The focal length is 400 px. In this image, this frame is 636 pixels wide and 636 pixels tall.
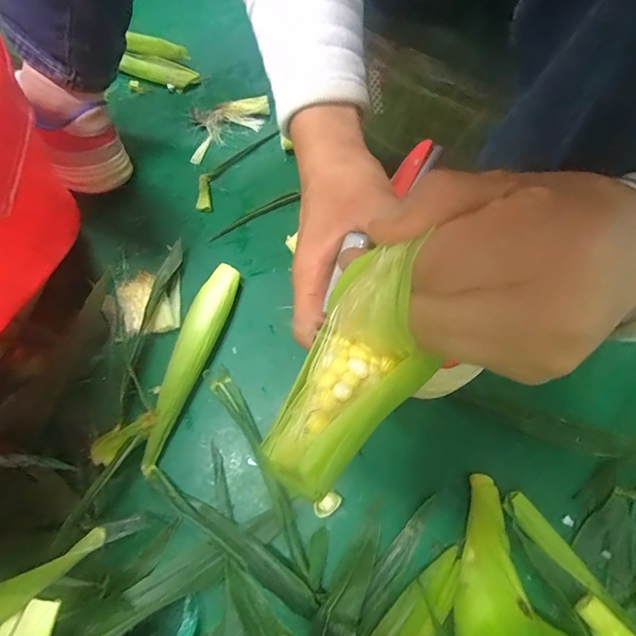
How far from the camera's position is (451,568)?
32.8cm

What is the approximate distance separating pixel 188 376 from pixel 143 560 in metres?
0.164

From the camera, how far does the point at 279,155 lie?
1.724 feet

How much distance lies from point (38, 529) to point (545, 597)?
1.418 feet

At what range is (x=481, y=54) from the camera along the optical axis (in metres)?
0.346

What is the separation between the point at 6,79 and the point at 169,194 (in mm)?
251

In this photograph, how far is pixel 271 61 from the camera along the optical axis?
249 millimetres

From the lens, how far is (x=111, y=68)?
43.2cm

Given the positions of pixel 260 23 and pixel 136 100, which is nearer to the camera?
pixel 260 23

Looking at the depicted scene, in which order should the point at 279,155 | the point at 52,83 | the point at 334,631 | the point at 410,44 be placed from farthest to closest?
1. the point at 279,155
2. the point at 52,83
3. the point at 410,44
4. the point at 334,631

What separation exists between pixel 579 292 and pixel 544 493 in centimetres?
33.4

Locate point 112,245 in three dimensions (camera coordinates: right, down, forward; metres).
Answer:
(-0.240, -0.085, 0.472)

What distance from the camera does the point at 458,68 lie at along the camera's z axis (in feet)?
1.173

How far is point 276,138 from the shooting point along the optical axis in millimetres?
531

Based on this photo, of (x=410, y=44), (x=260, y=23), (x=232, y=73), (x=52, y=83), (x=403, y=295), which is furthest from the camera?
(x=232, y=73)

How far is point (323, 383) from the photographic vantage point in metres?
0.160

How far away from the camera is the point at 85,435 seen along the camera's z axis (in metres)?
0.403

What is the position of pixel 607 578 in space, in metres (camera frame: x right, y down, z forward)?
(0.244, 0.220, 0.340)

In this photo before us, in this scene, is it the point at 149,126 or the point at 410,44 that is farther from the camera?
the point at 149,126

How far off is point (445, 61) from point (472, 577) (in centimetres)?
42.7

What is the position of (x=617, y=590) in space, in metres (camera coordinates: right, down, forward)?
(0.249, 0.227, 0.335)

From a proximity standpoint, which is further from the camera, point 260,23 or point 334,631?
point 334,631

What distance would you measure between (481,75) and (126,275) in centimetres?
41.0
